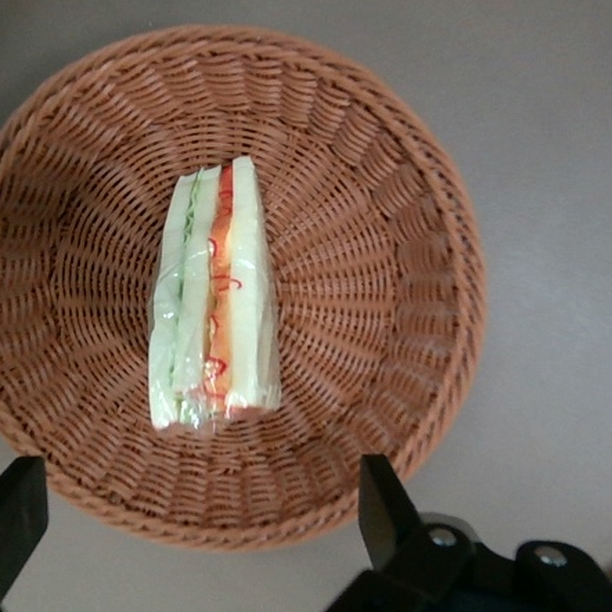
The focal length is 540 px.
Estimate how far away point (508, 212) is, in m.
0.331
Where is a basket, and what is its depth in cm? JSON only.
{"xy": [371, 234], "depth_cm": 32.3}
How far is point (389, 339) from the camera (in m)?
0.335
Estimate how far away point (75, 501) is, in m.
0.315
